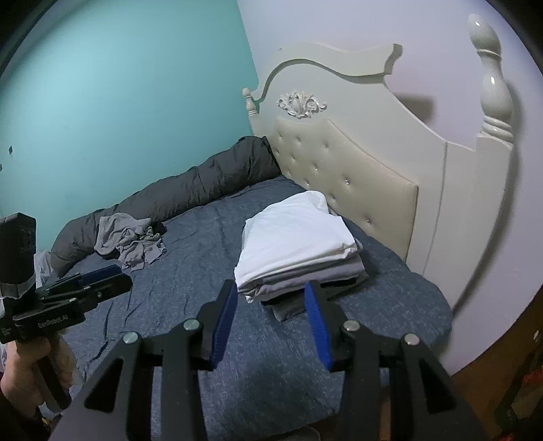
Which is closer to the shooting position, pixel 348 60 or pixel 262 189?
pixel 348 60

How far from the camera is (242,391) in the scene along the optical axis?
1.102 feet

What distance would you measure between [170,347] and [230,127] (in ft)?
4.45

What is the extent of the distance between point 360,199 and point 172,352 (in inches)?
24.35

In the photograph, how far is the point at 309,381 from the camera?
32.8cm

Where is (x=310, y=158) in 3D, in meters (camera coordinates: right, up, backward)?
(0.149, 0.285, -0.757)

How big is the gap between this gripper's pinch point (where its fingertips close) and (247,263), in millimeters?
314

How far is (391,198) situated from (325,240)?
0.696ft

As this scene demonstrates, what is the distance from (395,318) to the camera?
363mm

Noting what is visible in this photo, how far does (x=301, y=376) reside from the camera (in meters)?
0.34

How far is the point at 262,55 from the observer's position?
0.81 metres

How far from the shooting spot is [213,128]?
1165 millimetres

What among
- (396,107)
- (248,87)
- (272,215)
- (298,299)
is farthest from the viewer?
(248,87)

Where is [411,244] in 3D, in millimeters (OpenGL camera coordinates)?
(353, -30, -440)

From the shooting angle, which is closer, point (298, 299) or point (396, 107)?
point (396, 107)

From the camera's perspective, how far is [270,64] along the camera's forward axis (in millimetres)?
659

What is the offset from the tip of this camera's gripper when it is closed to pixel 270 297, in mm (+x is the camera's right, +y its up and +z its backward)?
(-4, -107, -317)

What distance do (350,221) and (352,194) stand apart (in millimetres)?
107

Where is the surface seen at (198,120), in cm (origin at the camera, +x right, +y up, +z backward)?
(-45.8, 69.5, -110.5)

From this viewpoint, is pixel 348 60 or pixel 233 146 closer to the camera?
pixel 348 60

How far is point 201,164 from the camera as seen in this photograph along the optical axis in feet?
4.18

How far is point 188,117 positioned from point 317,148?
0.88 meters

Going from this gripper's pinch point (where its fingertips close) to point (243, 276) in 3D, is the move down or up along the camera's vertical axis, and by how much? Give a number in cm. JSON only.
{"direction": "down", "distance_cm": 5.4}

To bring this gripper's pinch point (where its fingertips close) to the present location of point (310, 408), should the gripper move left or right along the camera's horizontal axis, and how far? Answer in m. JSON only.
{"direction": "right", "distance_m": 0.071}

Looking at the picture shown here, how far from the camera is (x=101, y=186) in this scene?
1086mm

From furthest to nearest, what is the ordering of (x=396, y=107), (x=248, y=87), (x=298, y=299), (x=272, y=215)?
(x=248, y=87)
(x=272, y=215)
(x=298, y=299)
(x=396, y=107)

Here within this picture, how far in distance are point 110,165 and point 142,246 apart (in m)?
0.73
